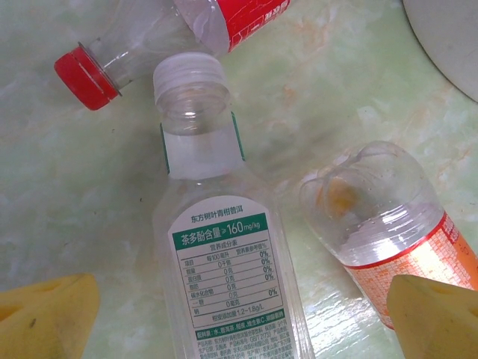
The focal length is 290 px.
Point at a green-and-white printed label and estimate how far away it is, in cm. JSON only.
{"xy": [219, 237], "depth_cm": 12.1}
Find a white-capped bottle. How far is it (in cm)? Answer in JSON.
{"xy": [231, 292], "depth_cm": 11.8}
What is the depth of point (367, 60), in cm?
20.4
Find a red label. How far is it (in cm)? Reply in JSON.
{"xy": [244, 15], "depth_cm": 14.4}
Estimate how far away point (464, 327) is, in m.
0.07
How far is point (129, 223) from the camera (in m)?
0.18
